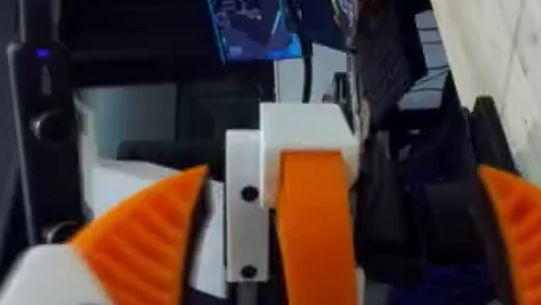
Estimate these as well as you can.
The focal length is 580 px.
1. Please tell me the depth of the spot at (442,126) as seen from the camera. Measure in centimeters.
74.1 cm.
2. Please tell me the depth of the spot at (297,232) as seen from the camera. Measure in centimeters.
16.1 cm.
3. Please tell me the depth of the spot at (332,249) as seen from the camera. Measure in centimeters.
16.1 cm.
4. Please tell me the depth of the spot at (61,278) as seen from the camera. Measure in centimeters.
9.5 cm.
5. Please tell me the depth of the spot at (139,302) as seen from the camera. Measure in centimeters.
9.3 cm.
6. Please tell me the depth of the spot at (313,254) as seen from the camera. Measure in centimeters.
16.1 cm.
